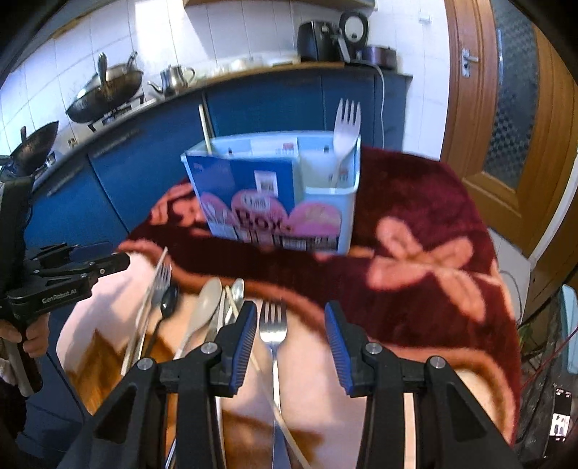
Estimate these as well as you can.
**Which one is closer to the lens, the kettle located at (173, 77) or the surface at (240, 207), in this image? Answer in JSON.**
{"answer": "surface at (240, 207)"}

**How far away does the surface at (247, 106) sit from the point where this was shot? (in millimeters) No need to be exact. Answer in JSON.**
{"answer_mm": 593}

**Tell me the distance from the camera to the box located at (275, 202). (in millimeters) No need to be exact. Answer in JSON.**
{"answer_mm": 200}

